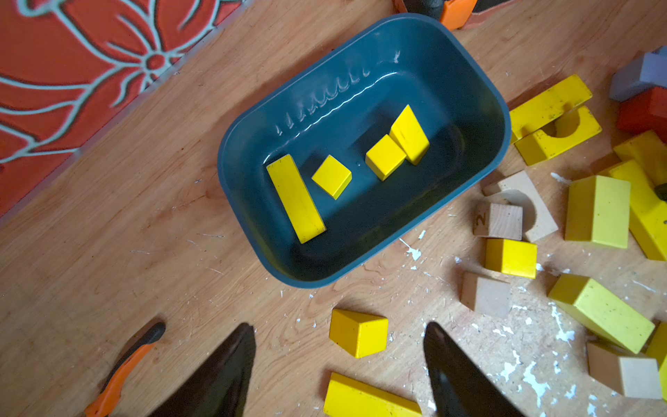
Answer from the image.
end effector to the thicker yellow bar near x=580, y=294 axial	8.6 centimeters
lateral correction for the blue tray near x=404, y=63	right: 7.6 centimeters
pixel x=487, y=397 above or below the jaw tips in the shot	below
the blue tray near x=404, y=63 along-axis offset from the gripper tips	24.0 centimeters
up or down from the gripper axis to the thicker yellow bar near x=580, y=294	down
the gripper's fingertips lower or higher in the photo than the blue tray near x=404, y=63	lower
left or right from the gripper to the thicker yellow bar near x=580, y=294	right
